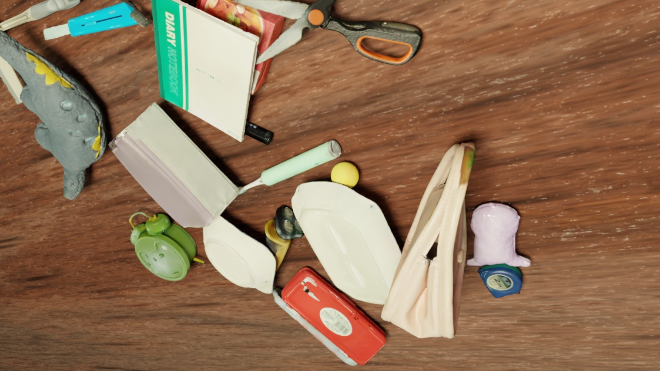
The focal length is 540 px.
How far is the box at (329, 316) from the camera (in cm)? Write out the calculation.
Opposite edges: (290, 280), (375, 354)
Real size across the line of sight ~ 20.7 cm
Size in the image = sqrt((375 - 290)**2 + (354 - 280)**2) = 113 px
Distance from the camera = focal length * real size / size in the image = 540 * 20.7 / 113 = 98.9 cm
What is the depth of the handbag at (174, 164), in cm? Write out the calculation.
Opposite edges: (128, 125), (217, 217)
Real size across the line of sight ~ 20.9 cm
Size in the image = sqrt((217 - 128)**2 + (217 - 125)**2) = 128 px
Distance from the camera = focal length * real size / size in the image = 540 * 20.9 / 128 = 88.2 cm
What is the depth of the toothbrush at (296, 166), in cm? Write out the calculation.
Opposite edges: (239, 189), (341, 146)
Real size across the line of sight ~ 17.1 cm
Size in the image = sqrt((341 - 239)**2 + (189 - 146)**2) = 111 px
Distance from the camera = focal length * real size / size in the image = 540 * 17.1 / 111 = 83.2 cm
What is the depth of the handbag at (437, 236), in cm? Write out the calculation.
Opposite edges: (453, 144), (424, 337)
Real size across the line of sight ~ 24.6 cm
Size in the image = sqrt((453 - 424)**2 + (337 - 144)**2) = 195 px
Distance from the camera = focal length * real size / size in the image = 540 * 24.6 / 195 = 68.1 cm
